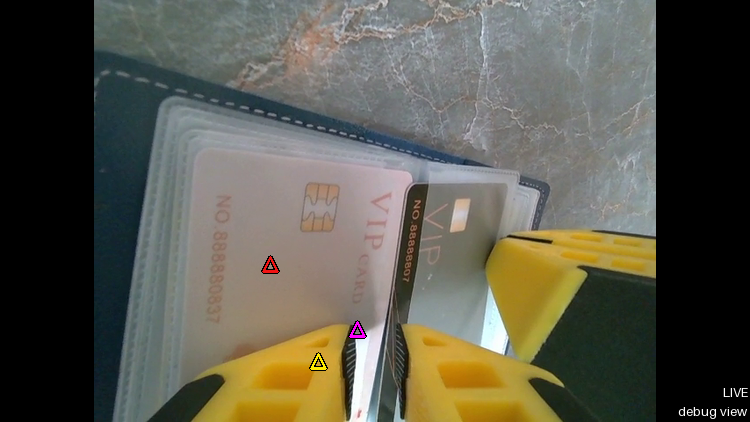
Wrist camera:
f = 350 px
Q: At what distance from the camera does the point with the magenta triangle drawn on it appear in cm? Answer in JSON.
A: {"estimate_cm": 9.8}
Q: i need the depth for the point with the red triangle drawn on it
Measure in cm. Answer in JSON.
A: {"estimate_cm": 7.7}
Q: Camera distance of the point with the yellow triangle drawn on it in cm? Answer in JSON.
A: {"estimate_cm": 6.9}
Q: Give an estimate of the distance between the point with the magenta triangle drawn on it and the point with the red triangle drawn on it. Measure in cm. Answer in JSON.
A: {"estimate_cm": 3.6}
